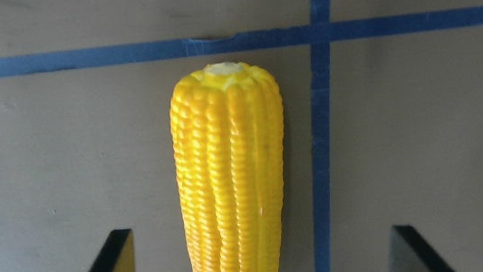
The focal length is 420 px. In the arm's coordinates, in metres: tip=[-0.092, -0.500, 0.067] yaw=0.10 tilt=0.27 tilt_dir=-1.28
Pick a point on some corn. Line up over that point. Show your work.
Corn: pixel (226, 105)
Where the gripper would land: (250, 195)
Gap right in the image: about -0.010 m
Gap up in the image: about 0.041 m
Image right, in the arm's axes = (cos(yaw), sin(yaw)) = (cos(0.10), sin(0.10)) = (0.995, 0.100)
Image up, in the arm's axes = (-sin(yaw), cos(yaw)) = (-0.100, 0.995)
Move = gap right * image right + gap up * image up = -0.010 * (0.995, 0.100) + 0.041 * (-0.100, 0.995) = (-0.014, 0.040) m
New position = tip + move = (-0.092, -0.500) + (-0.014, 0.040) = (-0.106, -0.460) m
Distance to move = sqrt((-0.014)^2 + 0.040^2) = 0.042 m
Lined up already (within 0.02 m)? 0.042 >= 0.02, so no
